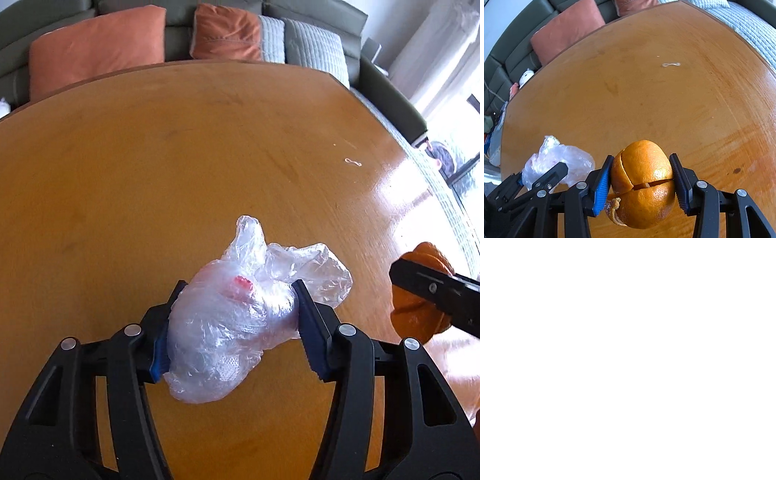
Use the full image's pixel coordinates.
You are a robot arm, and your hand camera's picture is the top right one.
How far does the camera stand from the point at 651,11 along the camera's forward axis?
0.303 meters

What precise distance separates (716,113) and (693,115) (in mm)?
33

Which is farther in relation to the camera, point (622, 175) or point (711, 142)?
point (711, 142)

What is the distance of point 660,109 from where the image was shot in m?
0.188

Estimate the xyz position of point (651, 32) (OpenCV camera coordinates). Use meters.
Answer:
(0.042, -0.189, 0.260)

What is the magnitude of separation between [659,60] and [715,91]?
108mm

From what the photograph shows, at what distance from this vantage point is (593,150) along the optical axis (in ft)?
0.649

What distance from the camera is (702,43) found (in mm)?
210

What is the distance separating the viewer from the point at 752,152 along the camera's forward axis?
125mm

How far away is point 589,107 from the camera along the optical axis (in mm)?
231

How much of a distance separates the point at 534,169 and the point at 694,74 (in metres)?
0.267

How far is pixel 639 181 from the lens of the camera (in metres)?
0.084

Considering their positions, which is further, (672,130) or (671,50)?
(671,50)

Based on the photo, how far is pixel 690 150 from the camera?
156 millimetres

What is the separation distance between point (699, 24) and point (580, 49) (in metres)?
0.301

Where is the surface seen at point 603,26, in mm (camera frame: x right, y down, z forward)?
(-84, -268, 338)

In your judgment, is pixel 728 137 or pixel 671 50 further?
pixel 671 50
